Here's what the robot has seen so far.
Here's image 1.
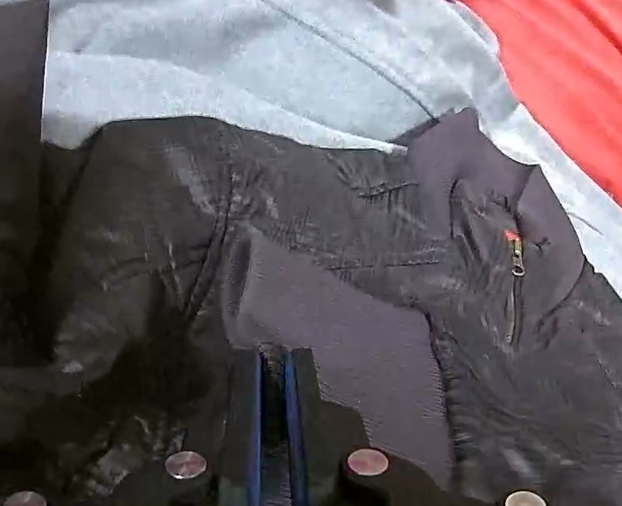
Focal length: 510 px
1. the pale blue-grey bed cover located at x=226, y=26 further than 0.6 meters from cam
No.
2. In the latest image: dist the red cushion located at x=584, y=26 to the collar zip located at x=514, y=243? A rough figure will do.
About 0.43 meters.
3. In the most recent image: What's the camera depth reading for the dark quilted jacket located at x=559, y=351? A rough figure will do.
About 0.30 meters.
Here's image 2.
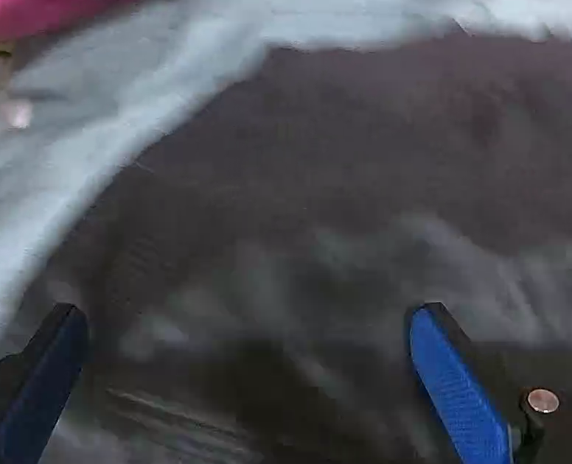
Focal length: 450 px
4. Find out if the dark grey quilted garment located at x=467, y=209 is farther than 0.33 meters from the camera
No.
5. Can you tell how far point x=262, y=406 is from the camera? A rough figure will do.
About 0.13 meters.
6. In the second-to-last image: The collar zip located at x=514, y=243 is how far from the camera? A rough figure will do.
About 0.33 meters.
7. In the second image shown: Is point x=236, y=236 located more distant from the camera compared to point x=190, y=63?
No.
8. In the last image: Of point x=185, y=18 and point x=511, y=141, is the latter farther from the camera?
No.
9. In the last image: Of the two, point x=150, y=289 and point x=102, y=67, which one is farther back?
Point x=102, y=67.
